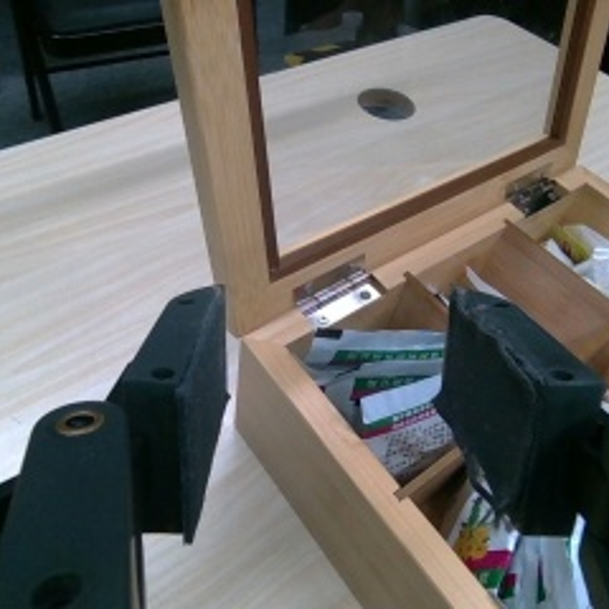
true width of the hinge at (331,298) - 1.8cm
